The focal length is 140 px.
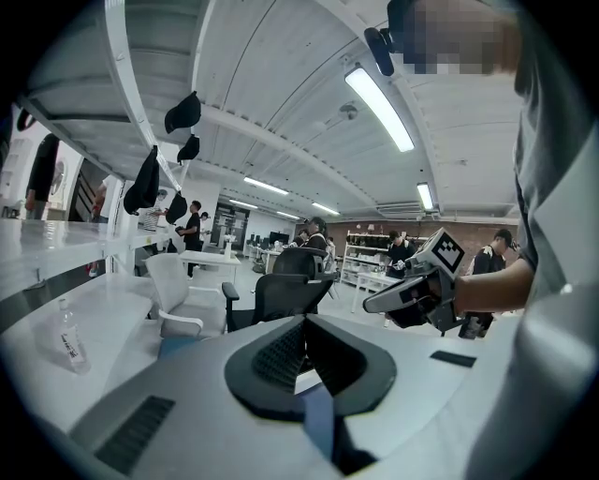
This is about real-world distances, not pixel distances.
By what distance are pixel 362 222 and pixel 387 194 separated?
1389mm

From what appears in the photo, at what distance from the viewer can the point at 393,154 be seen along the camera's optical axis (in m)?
1.940

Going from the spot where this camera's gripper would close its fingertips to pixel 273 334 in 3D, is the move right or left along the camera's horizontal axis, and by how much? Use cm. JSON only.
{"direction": "left", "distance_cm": 2.5}

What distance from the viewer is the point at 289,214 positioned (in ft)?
15.856

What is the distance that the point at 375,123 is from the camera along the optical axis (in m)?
1.454

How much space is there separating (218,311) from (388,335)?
4.417 ft

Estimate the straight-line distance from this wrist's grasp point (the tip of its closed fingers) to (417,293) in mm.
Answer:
192

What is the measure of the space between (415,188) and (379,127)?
2.031 metres

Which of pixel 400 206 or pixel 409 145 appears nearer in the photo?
pixel 409 145

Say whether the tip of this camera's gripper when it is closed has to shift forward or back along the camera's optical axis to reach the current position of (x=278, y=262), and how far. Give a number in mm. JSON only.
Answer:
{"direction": "forward", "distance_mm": 572}

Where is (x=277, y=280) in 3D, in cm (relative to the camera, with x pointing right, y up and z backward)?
(-10.7, -17.3, -60.2)

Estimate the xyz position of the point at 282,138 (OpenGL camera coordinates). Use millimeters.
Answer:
(-339, 1780, -2109)

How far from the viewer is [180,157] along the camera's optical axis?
29.61 inches

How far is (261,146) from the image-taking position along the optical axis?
94.22 inches

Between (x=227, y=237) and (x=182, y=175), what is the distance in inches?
40.32

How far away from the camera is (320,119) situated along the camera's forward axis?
1.627m

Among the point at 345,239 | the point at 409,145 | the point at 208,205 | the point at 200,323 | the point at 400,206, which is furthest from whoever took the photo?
the point at 345,239

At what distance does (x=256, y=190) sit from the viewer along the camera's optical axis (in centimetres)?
432.3

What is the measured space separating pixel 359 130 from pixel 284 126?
1.156 meters

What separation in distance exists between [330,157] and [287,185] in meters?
1.815

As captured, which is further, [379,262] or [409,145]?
[379,262]

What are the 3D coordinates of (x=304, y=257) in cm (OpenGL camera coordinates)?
(1.4, -7.9, -70.0)

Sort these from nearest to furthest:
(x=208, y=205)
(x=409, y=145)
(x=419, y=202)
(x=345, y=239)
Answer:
(x=409, y=145) < (x=419, y=202) < (x=208, y=205) < (x=345, y=239)

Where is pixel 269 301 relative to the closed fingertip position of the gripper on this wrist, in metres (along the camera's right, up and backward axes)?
(-0.169, -0.241, -0.544)

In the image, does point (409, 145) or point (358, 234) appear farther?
point (358, 234)

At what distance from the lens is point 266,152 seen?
2.557 meters

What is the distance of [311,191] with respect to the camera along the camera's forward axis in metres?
4.181
